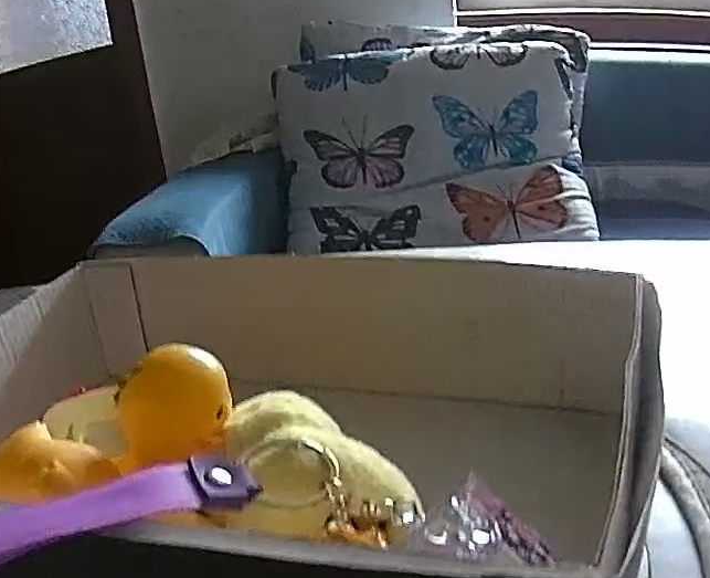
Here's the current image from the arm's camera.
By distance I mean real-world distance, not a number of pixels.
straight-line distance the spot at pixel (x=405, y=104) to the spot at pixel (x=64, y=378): 1.3 m.
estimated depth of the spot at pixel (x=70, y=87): 2.3 m.
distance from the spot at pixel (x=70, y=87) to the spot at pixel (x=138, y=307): 2.1 m.
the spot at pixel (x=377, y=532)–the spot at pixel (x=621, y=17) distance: 2.2 m.
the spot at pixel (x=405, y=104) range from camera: 1.7 m.
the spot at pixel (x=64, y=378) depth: 0.4 m.
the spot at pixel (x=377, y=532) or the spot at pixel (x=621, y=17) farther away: The spot at pixel (x=621, y=17).
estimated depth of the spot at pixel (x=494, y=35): 1.7 m.
